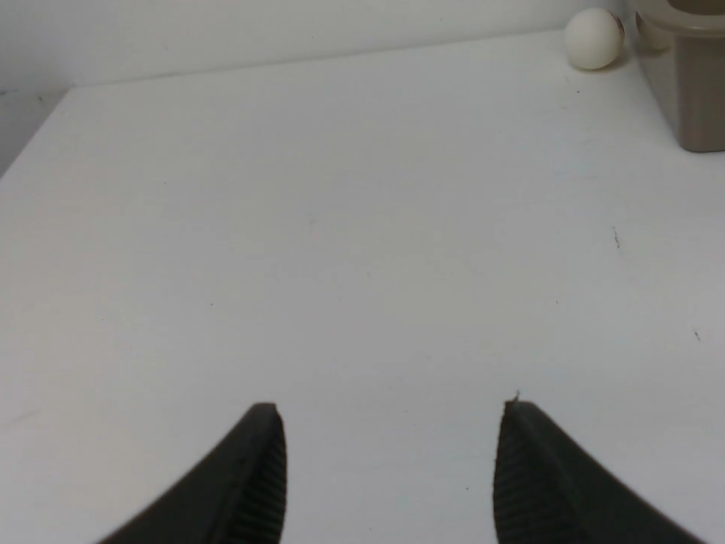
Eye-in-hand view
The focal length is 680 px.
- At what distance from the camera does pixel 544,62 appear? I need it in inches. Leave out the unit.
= 20.5
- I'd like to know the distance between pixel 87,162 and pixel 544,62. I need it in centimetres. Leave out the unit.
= 35.1
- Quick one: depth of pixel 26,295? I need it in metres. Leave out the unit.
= 0.399
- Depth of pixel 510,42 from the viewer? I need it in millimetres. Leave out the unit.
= 554
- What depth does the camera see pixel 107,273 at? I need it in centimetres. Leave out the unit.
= 40.3
